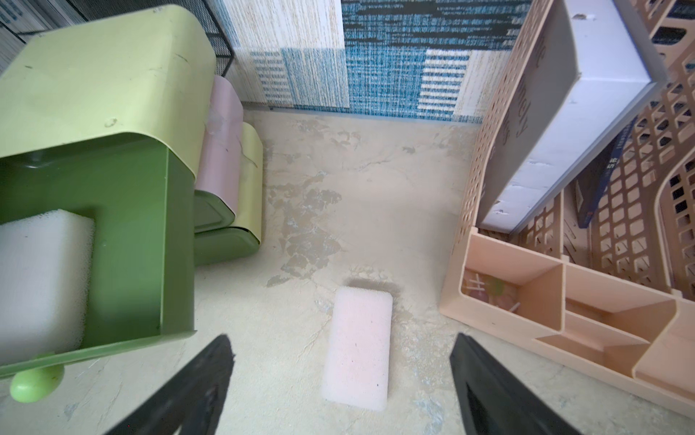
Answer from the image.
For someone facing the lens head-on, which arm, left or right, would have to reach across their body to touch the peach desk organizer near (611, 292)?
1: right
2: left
1
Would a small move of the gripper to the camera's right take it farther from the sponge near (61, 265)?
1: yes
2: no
1
